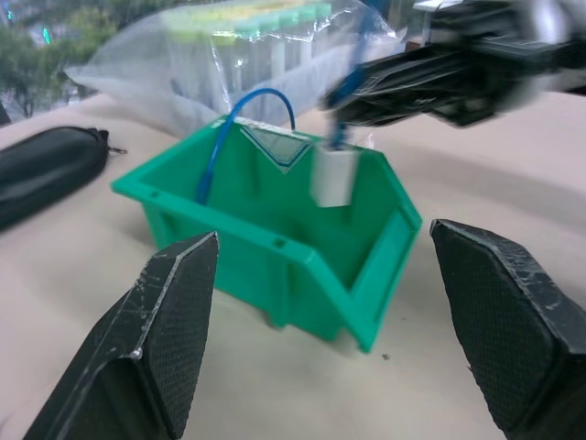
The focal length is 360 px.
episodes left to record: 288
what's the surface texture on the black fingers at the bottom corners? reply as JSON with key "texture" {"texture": "fine textured grid"}
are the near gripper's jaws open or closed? The near gripper's jaws are open.
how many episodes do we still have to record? There are 288 episodes left to record.
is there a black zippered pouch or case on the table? Yes, at the left.
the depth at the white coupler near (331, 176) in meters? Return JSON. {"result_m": 0.227}
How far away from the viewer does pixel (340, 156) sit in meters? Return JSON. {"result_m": 0.219}
